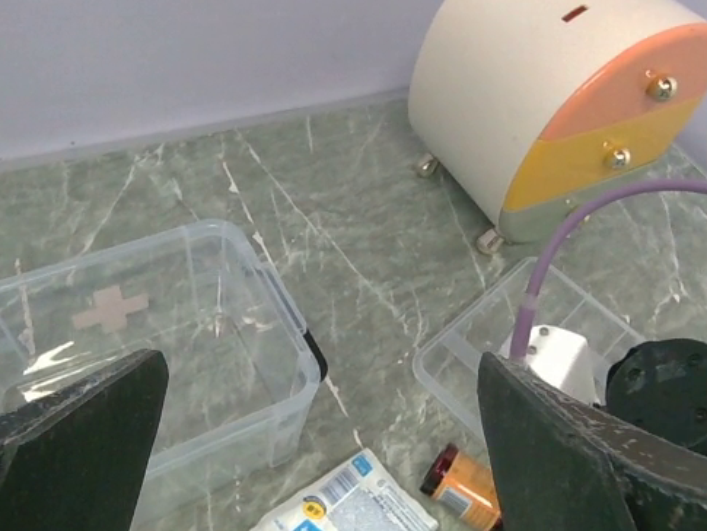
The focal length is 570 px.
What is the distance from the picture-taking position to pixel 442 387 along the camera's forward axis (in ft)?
1.668

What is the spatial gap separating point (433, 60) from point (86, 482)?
51.9cm

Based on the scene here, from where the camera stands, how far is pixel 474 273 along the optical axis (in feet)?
1.974

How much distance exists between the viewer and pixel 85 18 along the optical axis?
0.530m

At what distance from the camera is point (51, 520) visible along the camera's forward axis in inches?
3.52

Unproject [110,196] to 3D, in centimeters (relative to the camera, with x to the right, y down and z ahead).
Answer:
(-25.1, -7.1, 58.5)

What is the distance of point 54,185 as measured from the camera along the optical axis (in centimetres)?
58.1

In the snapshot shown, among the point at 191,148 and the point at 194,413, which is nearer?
the point at 194,413

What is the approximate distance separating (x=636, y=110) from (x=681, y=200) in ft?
0.975

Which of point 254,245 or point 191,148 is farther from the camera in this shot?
point 191,148

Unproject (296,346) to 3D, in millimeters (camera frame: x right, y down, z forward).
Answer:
(-38, 54, 381)

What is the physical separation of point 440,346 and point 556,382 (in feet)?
0.746

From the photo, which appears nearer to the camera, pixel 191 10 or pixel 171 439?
pixel 171 439

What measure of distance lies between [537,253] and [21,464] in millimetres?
609

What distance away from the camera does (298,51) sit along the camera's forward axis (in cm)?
66.5

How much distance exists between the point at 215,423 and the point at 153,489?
101mm

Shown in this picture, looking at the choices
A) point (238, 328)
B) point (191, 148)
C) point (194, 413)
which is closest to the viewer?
point (194, 413)

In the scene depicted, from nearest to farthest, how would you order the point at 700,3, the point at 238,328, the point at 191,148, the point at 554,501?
the point at 554,501 → the point at 238,328 → the point at 191,148 → the point at 700,3

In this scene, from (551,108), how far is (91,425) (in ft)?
1.423

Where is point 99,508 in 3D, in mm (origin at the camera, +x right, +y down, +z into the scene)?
(-50, 47, 107)

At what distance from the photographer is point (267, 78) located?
0.675 m

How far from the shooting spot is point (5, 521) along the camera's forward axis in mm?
77

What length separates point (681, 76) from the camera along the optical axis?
1.630 feet
